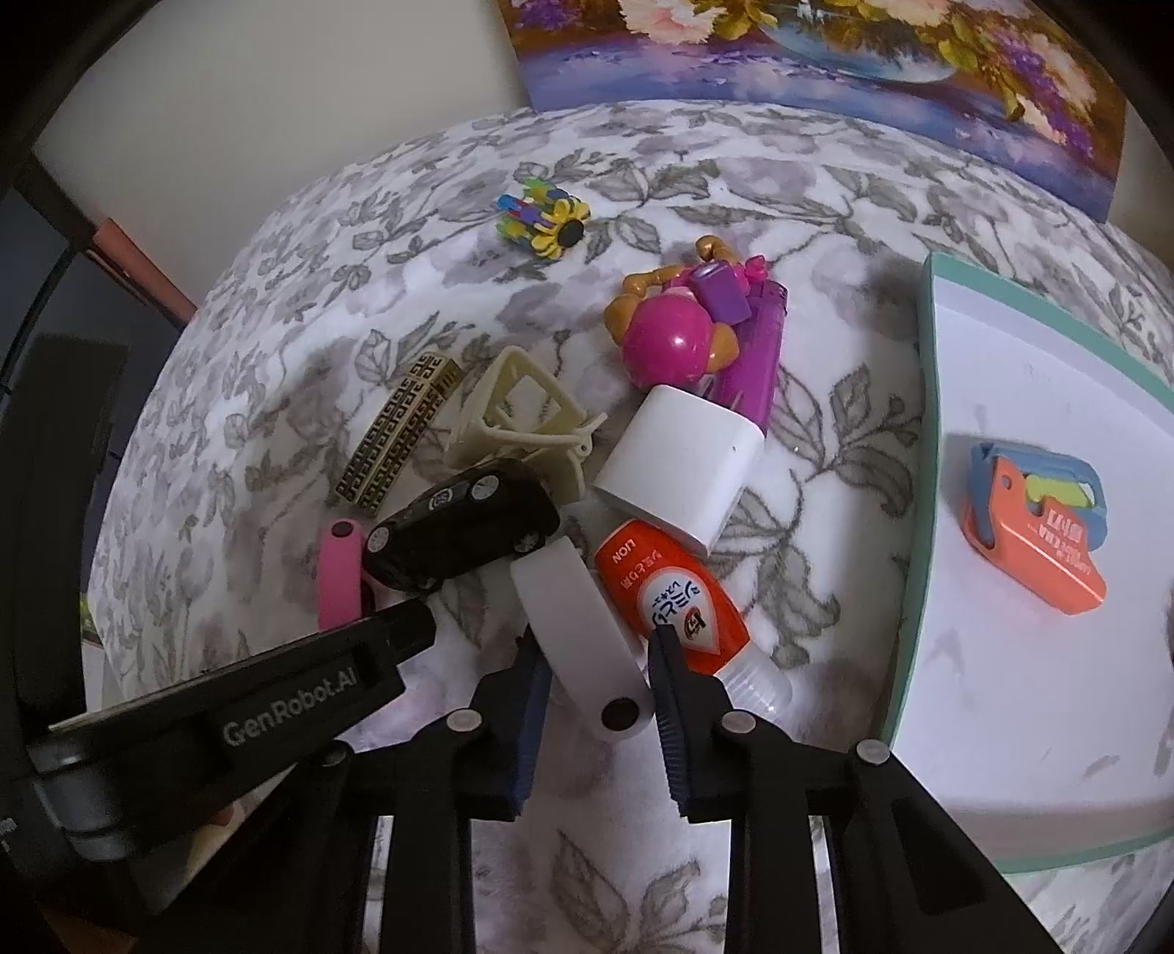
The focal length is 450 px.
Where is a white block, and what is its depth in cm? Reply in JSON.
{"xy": [678, 466], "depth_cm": 13.1}
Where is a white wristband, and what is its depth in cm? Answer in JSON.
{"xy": [579, 630], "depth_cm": 10.5}
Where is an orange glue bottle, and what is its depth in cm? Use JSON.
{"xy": [664, 599], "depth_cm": 12.6}
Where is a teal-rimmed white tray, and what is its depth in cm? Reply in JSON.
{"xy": [935, 382], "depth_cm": 11.6}
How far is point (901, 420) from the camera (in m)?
0.142
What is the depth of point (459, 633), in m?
0.158
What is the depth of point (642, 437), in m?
0.137
